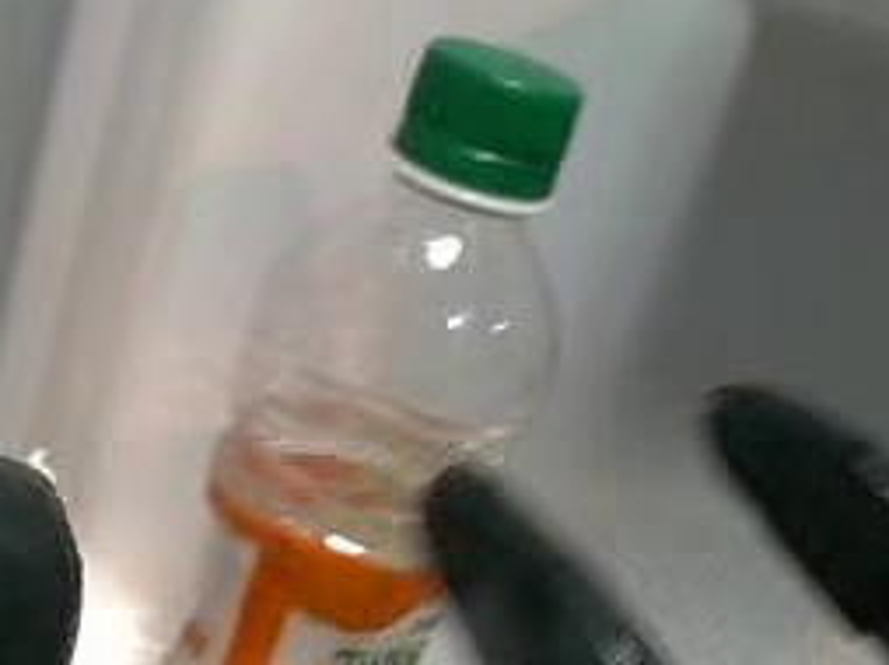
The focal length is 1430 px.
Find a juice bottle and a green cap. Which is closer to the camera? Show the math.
Juice bottle: at (404, 334), depth ≈ 27.8 cm
Green cap: at (488, 120), depth ≈ 24.0 cm
Comparison: 24.0 < 27.8
Answer: green cap
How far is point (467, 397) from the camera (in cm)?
28.5
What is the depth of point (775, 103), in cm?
32.3
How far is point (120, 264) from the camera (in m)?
0.344
